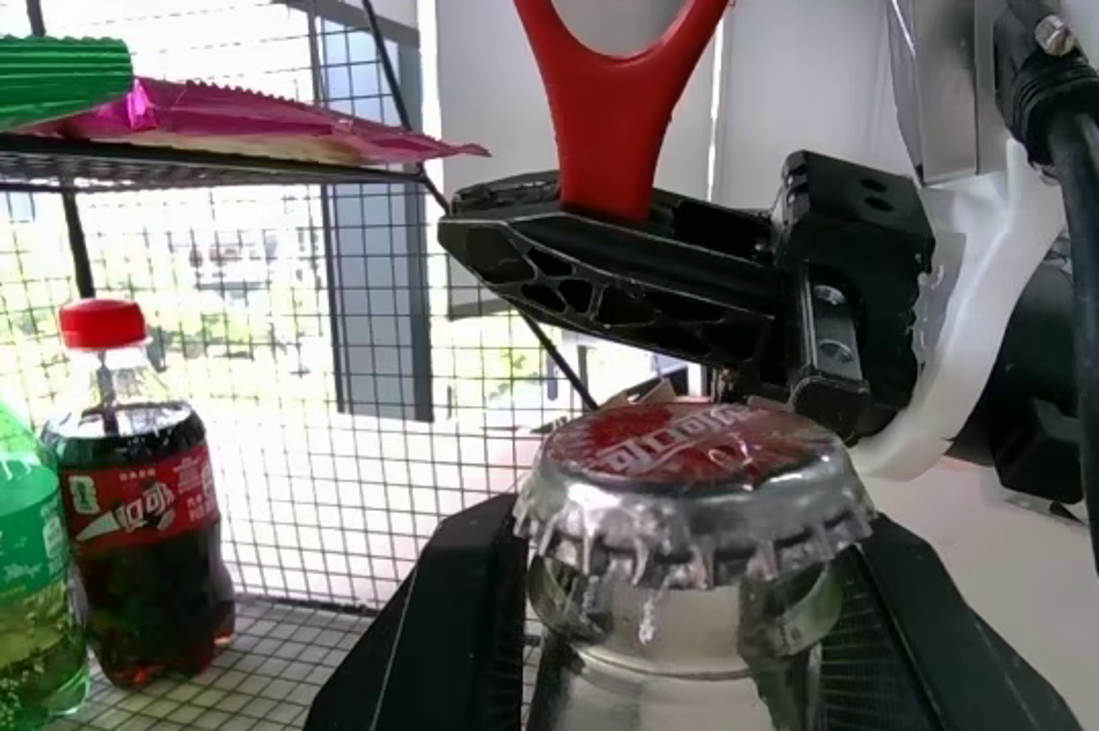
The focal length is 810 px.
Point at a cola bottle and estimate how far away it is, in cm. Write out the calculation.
Pixel: (129, 525)
Endpoints: (99, 300), (168, 669)
Apparent size = sqrt((168 - 99)**2 + (669 - 300)**2) = 375 px
Real size ~ 15.2 cm
Distance = focal length * real size / apparent size = 810 * 15.2 / 375 = 32.8 cm
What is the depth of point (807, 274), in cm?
14.5
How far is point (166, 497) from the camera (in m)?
0.314
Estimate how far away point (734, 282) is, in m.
0.148
